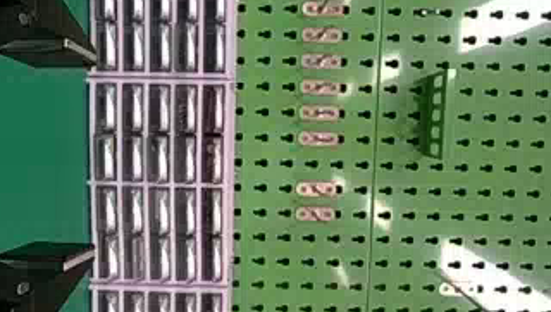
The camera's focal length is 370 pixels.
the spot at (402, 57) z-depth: 73.1 centimetres
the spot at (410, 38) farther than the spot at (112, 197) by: 15.3 centimetres
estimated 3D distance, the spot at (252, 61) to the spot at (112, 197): 35.7 centimetres
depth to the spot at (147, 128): 56.9 centimetres
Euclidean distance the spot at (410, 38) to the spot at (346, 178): 29.6 centimetres
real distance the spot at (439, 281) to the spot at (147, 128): 64.2 centimetres
